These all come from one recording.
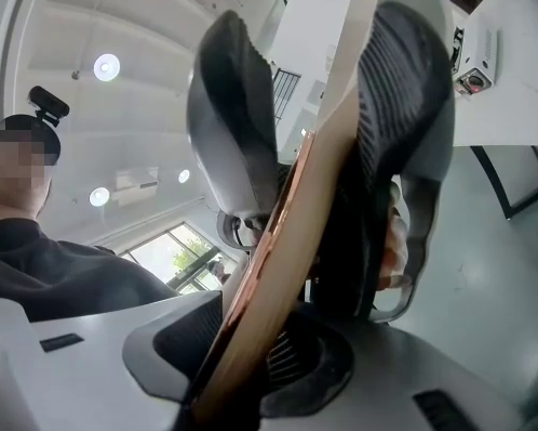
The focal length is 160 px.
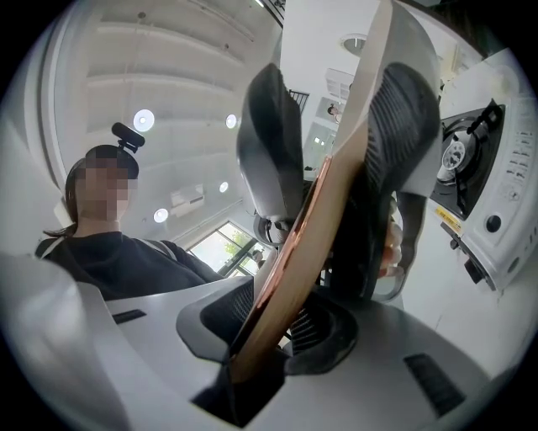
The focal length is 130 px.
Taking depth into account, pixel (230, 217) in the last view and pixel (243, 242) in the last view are 1.54 m apart.
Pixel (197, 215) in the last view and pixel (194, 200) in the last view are 0.71 m apart.
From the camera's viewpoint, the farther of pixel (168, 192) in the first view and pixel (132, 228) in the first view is pixel (168, 192) in the first view.
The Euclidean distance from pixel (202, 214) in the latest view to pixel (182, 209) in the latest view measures 0.98 m.
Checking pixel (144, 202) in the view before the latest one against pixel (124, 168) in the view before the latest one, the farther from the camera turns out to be pixel (144, 202) in the view before the latest one.
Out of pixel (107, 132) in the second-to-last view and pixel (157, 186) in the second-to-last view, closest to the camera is pixel (107, 132) in the second-to-last view.
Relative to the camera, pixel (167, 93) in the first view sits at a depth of 3.64 m.
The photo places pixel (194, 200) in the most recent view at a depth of 4.88 m.
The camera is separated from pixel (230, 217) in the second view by 6.43 m.
